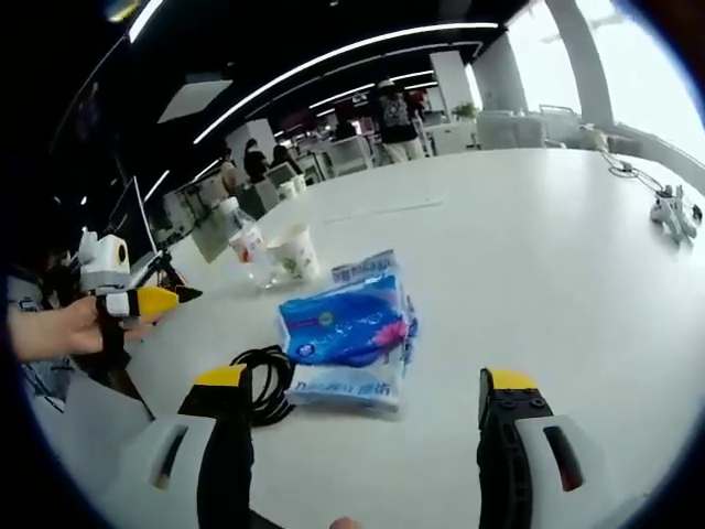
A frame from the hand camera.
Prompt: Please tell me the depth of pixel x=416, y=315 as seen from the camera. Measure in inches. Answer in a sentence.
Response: Measured from the camera, pixel x=416, y=315 is 10.0 inches away.

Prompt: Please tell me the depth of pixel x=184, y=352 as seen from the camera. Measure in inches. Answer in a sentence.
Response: Measured from the camera, pixel x=184, y=352 is 12.5 inches away.

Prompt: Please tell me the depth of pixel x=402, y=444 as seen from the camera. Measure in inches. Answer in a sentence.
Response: Measured from the camera, pixel x=402, y=444 is 5.6 inches away.

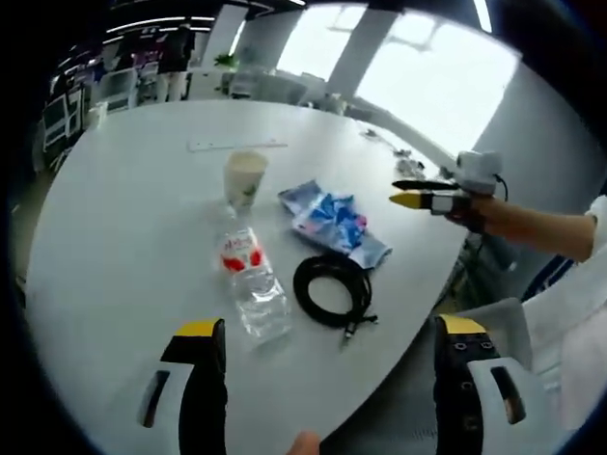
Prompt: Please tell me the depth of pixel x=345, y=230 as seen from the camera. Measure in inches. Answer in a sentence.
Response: Measured from the camera, pixel x=345, y=230 is 13.6 inches away.

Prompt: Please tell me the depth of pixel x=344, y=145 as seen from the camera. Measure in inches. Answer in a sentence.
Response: Measured from the camera, pixel x=344, y=145 is 31.1 inches away.

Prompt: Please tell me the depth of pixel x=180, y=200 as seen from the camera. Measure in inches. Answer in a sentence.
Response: Measured from the camera, pixel x=180, y=200 is 12.0 inches away.

